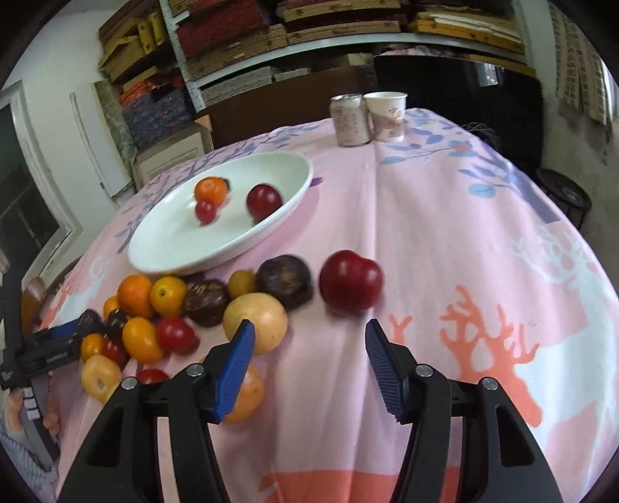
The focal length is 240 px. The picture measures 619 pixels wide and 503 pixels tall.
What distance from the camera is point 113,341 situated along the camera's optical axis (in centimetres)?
14.8

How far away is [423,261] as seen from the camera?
162 mm

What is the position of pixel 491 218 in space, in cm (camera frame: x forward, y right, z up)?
(16.8, 16.5, 4.1)

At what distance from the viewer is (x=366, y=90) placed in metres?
0.859

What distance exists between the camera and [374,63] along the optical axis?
0.709m

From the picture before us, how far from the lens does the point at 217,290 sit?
0.565 ft

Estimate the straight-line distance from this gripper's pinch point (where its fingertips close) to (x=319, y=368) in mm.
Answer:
25

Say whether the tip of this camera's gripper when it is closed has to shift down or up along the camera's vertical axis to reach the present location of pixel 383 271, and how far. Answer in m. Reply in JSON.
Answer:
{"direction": "up", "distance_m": 0.031}

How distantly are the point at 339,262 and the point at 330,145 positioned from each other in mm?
333

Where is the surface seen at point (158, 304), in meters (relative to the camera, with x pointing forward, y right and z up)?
(0.166, -0.126, -0.033)

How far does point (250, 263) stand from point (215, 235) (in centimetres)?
7.0

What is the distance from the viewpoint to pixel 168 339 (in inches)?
5.69

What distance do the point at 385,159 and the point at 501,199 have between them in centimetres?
16.4

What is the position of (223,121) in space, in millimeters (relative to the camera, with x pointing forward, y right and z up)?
(1003, -448, 730)

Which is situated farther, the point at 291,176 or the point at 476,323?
the point at 291,176

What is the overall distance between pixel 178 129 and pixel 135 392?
154.4 cm

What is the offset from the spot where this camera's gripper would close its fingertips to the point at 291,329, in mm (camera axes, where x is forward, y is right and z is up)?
(26, -14, -7)

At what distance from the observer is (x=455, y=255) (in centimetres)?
15.6

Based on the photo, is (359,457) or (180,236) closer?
(359,457)

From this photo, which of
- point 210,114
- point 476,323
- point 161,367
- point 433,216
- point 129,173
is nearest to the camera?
point 476,323

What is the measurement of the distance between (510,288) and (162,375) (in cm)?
25.1

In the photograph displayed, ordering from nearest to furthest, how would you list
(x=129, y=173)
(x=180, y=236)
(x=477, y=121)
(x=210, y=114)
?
(x=180, y=236) < (x=477, y=121) < (x=210, y=114) < (x=129, y=173)

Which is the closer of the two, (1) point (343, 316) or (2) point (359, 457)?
(2) point (359, 457)

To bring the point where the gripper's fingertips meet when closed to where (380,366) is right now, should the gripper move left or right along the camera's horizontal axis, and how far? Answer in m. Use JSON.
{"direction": "right", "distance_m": 0.026}

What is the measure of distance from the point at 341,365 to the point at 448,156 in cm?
28.8

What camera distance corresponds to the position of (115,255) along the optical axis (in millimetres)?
320

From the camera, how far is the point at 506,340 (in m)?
0.105
